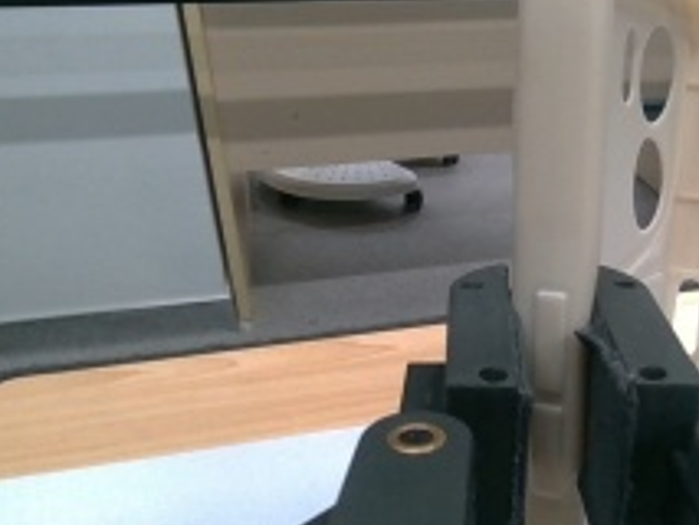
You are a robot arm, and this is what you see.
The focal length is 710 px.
1. distance from camera to the spot at pixel [467, 109] (m)?
1.36 meters.
2. How far from the camera would you say the spot at pixel [100, 339] is (m)?
1.43 meters.
3. Can you tell if the spot at pixel [37, 57] is closer to the camera than the spot at pixel [195, 257]?
Yep.
4. Measure how far the spot at pixel [149, 280] and the spot at pixel [546, 132] are from each other. (in m)
1.41 meters.
